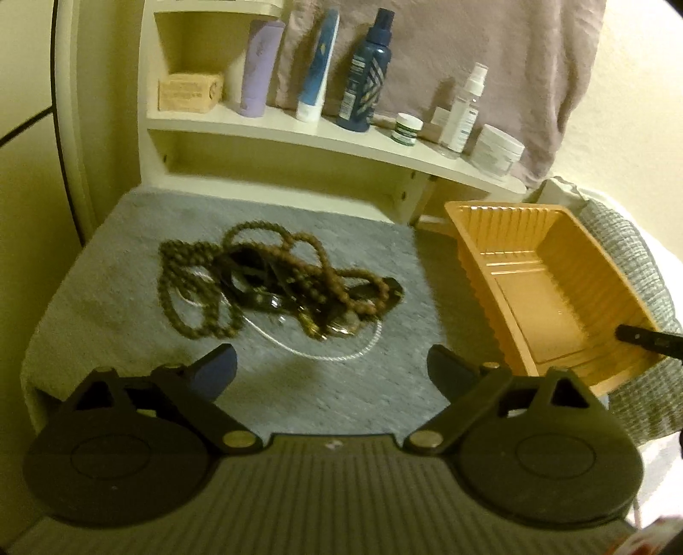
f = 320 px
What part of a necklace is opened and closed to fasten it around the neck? The clasp
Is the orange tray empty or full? Empty
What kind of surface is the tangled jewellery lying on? A grey, cloth-like surface
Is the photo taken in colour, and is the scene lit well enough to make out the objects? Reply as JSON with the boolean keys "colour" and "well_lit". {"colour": true, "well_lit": true}
Of the surface at (433,299) and the surface at (574,149), which sits deeper in the scene? the surface at (574,149)
Is the distance from the camera to the pink cloth at pixel (491,64) smaller than the distance from the camera to the grey mat at pixel (107,299)? Write 1 for yes and 0 for no. 0
Seen from the camera, which is farther off, the orange plastic tray at pixel (534,265) or the small box at pixel (190,92)? the orange plastic tray
